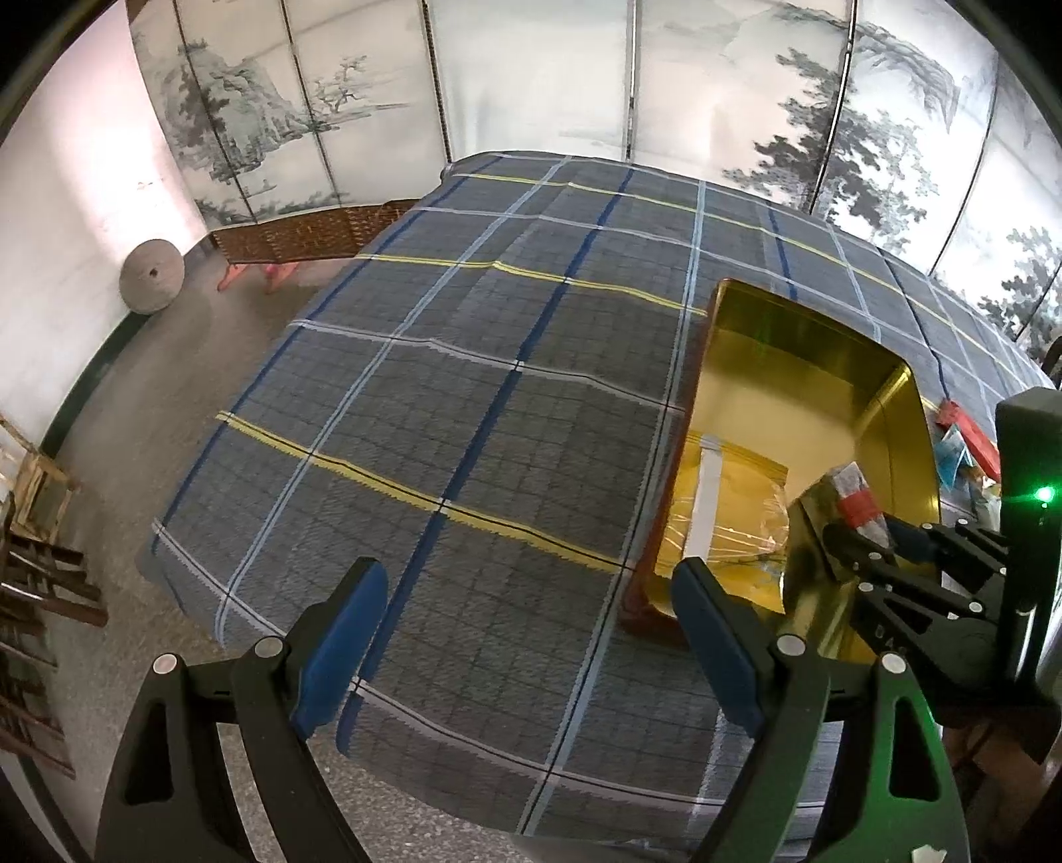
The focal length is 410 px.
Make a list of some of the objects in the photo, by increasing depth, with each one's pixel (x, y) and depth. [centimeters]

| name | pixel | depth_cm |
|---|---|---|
| yellow snack package | [727, 508] | 18.8 |
| plaid tablecloth | [481, 407] | 25.6 |
| gold rectangular tray | [782, 380] | 25.9 |

